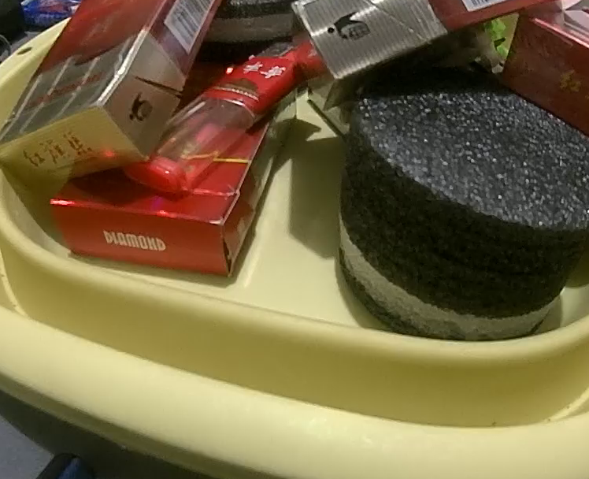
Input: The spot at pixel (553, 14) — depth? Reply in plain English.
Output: That's 4.1 inches.
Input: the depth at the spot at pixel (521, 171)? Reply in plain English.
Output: It's roughly 3.7 inches from the lens.
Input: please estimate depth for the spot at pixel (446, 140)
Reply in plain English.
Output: The spot at pixel (446, 140) sits about 3.9 inches away.
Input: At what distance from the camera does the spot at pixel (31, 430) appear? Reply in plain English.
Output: 4.0 inches, roughly.
